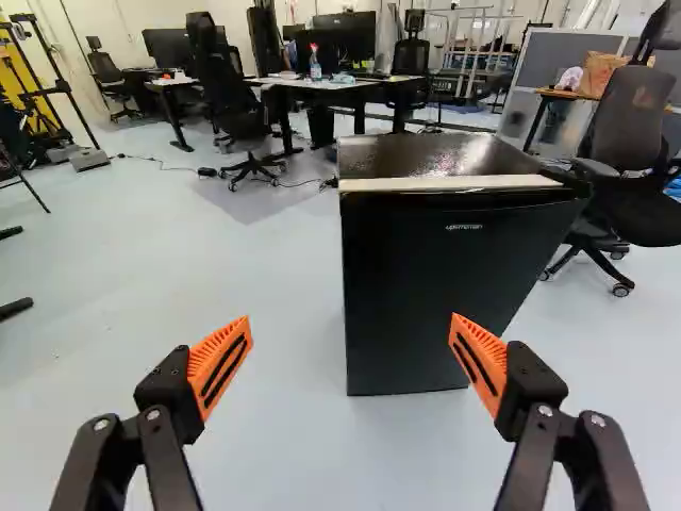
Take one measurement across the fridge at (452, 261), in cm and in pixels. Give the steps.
Actual size ≈ 45.7 cm
Opposite edges: (342, 266), (551, 258)
Size in pixels = √((551 - 342)² + (266 - 258)²) = 209 px
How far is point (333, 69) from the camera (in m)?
1.896
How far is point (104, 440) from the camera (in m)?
0.093
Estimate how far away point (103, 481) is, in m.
0.087
